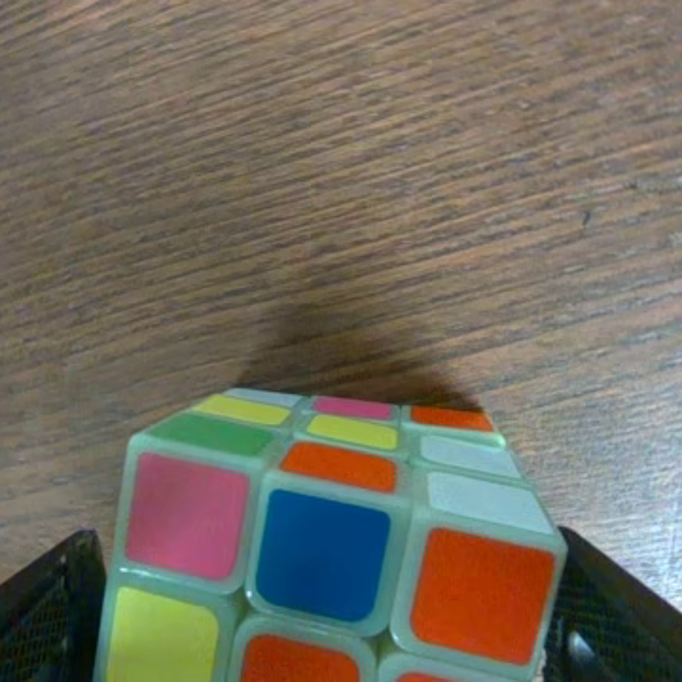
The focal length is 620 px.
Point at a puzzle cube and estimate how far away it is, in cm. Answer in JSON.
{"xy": [334, 514], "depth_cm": 7.4}
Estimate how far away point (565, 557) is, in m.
0.074
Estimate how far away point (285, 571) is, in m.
0.075
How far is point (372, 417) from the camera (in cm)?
11.4
